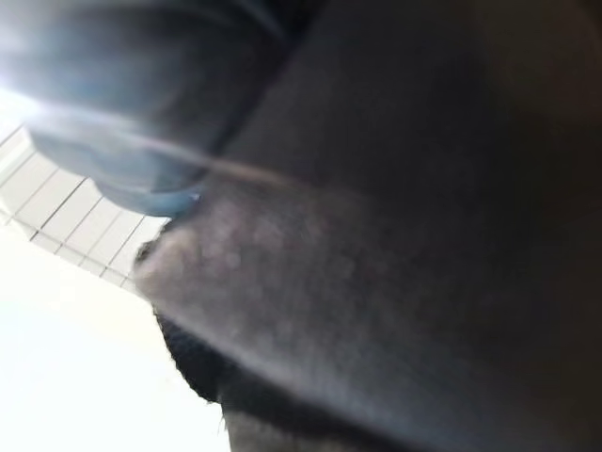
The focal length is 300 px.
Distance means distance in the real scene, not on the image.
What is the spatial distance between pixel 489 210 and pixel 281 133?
0.04 m

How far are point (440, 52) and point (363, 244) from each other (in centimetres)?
4.3

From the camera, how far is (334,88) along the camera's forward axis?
0.06 meters

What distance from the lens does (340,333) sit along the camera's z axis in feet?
0.18

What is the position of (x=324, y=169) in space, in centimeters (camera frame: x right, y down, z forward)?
(0.8, -1.5, 6.2)

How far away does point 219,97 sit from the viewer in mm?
59

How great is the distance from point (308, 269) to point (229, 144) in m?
0.03

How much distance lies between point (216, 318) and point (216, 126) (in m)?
0.04

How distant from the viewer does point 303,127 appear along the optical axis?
6.4 centimetres

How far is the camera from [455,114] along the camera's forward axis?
0.06 meters

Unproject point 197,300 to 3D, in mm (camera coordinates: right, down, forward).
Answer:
(-20, 13, 65)

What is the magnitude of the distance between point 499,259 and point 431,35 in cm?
4.7

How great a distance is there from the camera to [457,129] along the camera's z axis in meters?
0.06

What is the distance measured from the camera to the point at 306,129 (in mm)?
64

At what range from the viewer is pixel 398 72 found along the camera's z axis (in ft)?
0.21

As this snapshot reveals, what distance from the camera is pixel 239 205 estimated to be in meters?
0.06

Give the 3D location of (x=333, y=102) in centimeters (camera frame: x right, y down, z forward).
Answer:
(1.0, -3.0, 6.4)
